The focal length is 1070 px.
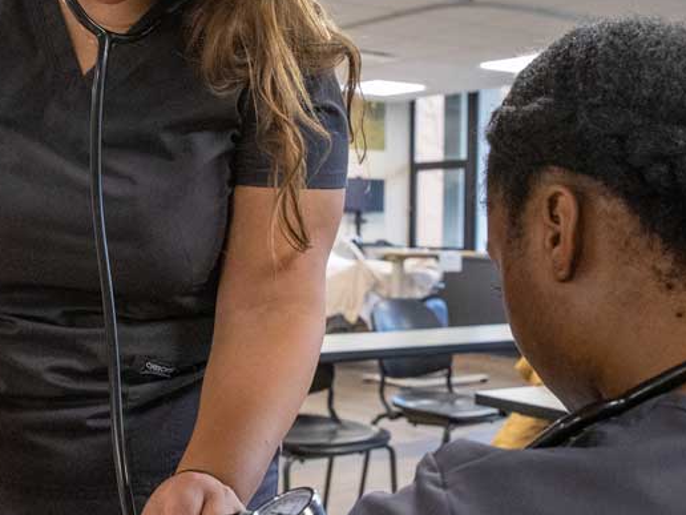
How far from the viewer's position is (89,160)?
862mm

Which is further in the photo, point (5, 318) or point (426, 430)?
point (426, 430)

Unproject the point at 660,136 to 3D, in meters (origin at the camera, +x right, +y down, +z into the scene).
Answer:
(0.18, -0.07, 0.64)

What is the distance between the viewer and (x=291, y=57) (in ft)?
3.06

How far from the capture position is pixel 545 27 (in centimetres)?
736

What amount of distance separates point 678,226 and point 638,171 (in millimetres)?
40

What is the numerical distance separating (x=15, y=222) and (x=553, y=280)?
1.49ft

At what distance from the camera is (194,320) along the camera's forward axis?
97 cm

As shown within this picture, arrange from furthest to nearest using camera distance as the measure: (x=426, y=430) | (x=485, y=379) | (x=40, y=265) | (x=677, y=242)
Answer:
(x=485, y=379)
(x=426, y=430)
(x=40, y=265)
(x=677, y=242)

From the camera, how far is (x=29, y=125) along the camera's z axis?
0.89 meters

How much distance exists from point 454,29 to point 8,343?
23.0ft

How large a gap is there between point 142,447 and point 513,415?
2.14m

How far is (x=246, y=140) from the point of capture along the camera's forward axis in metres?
0.95

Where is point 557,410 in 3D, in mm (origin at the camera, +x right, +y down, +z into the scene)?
(516, 371, 2674)

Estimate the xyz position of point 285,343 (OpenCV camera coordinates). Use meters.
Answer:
(-0.05, 0.08, 0.93)

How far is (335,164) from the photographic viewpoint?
0.98 meters

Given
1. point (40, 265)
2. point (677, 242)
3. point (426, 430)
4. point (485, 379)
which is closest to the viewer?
point (677, 242)

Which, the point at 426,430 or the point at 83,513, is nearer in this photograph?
the point at 83,513

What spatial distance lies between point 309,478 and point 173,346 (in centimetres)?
377

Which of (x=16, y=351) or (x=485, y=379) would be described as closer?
(x=16, y=351)

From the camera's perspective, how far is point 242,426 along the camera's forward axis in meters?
0.88

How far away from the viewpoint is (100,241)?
0.85 meters

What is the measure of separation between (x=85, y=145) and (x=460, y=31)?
23.2 feet
